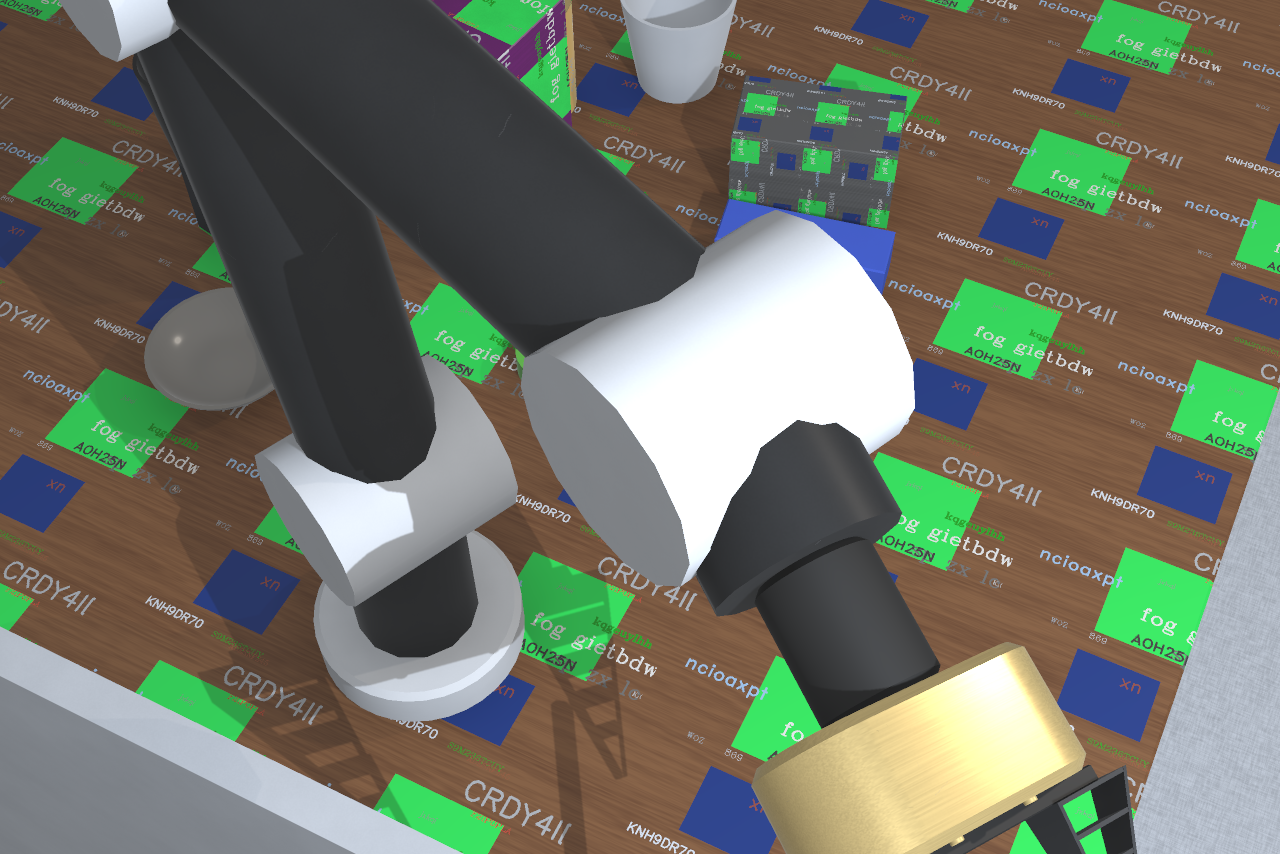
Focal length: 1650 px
In camera coordinates, the box at (816, 149) has a depth of 1179 mm.
Looking through the camera, the point at (288, 705) is about 1007 mm away.
Seen from the camera, the bowl at (206, 354) lies further off than the point at (362, 358) by about 368 mm.
